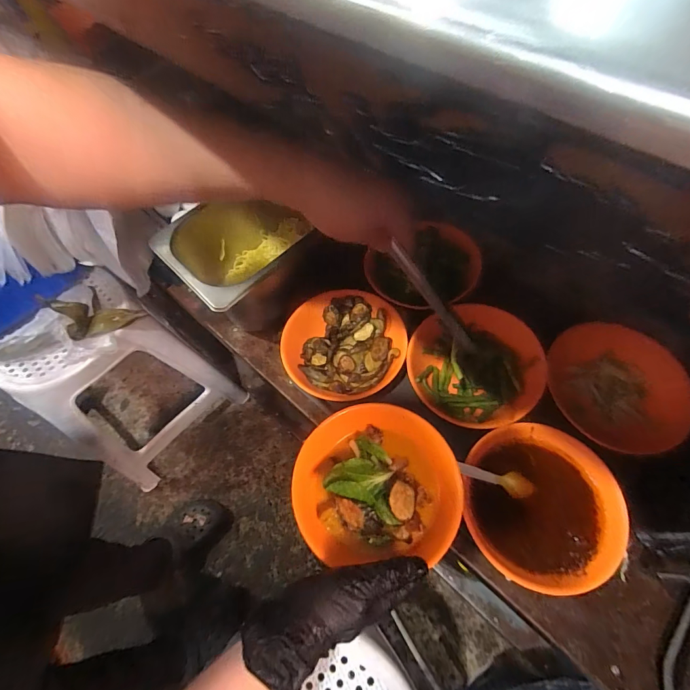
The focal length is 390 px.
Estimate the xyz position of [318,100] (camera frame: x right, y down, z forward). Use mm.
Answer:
(-7, -62, 97)

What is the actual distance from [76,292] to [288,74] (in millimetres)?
799

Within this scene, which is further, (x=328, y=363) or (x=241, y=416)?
(x=241, y=416)

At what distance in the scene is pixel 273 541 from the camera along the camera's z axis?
0.939 m

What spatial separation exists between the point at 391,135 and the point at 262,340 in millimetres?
543

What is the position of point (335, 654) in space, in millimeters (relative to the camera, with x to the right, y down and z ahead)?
(-12, 375, 467)

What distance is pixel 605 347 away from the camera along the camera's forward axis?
518mm

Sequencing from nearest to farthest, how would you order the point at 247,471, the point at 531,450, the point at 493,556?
the point at 493,556, the point at 531,450, the point at 247,471

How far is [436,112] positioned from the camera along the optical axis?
77 mm

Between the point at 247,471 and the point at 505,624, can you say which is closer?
the point at 505,624

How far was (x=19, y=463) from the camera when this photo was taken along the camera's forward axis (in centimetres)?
47.0

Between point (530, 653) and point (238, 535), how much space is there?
2.251 feet

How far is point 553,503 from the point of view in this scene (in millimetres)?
446

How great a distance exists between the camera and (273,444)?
3.420 ft

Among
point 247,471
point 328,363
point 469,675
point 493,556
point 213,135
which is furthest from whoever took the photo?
point 247,471

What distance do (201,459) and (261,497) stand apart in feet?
0.665

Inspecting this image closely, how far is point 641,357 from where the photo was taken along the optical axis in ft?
1.657

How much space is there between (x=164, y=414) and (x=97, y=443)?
0.990 ft

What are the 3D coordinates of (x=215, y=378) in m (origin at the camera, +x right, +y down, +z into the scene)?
(-0.326, 0.083, 0.966)

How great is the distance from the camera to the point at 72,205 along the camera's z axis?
0.913ft

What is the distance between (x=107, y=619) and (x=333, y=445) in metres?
0.884

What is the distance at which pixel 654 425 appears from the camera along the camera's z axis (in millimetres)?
480
